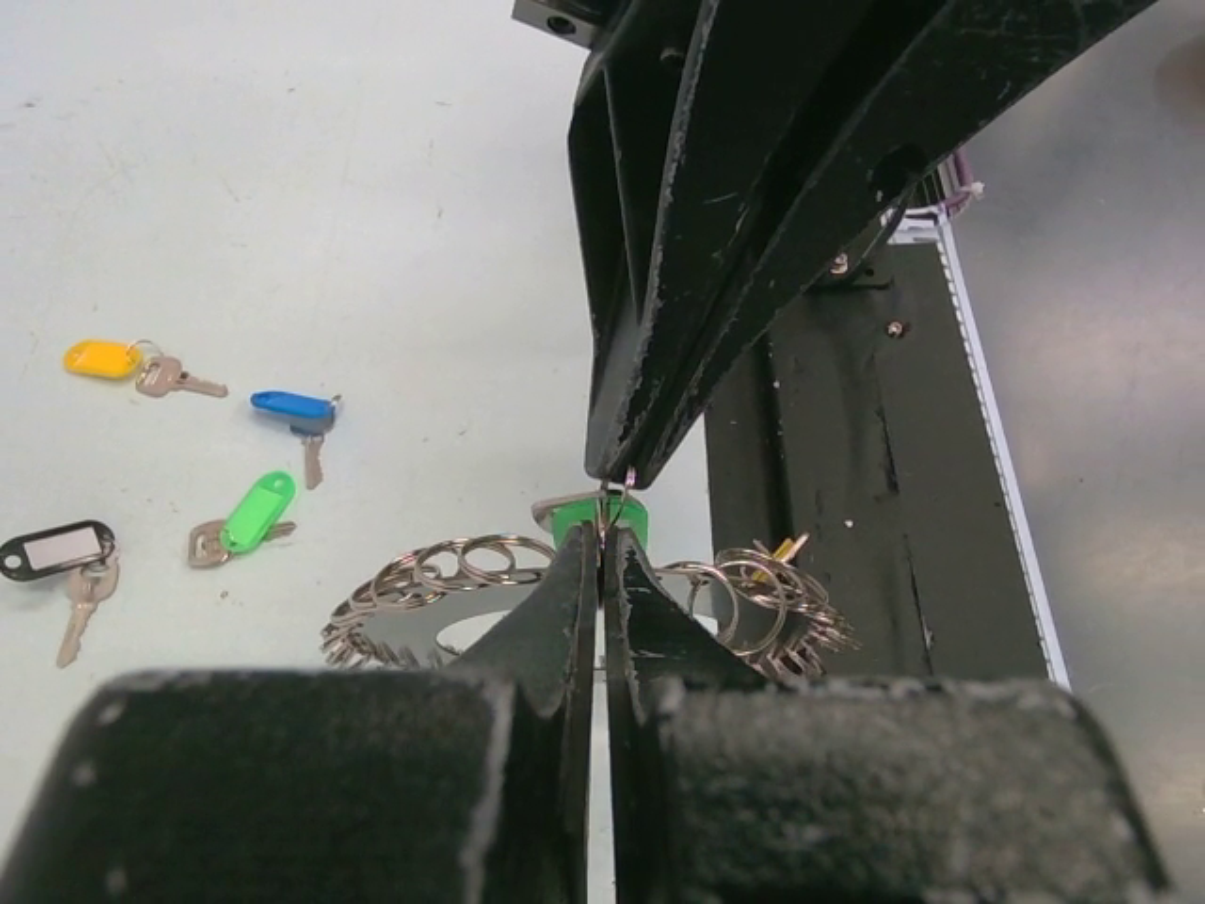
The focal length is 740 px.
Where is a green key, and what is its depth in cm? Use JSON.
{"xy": [273, 490], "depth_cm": 38.8}
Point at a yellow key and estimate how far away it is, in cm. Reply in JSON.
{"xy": [95, 356], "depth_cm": 42.0}
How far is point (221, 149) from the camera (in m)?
0.500
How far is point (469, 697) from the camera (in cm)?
3.5
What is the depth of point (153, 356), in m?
0.425
